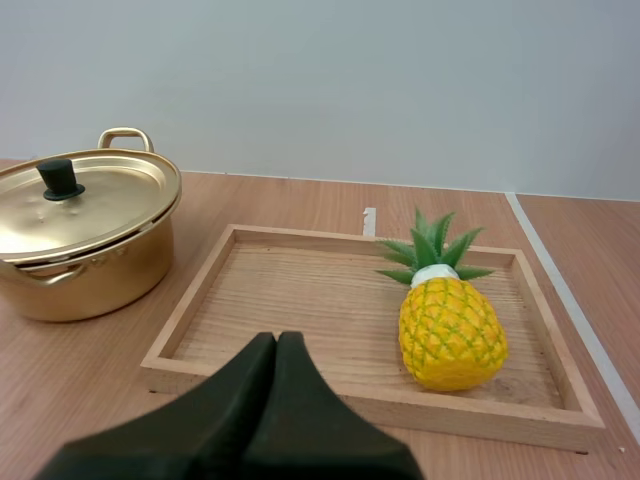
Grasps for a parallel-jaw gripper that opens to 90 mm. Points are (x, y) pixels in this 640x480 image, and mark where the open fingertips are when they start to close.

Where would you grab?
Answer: [[384, 301], [527, 353]]

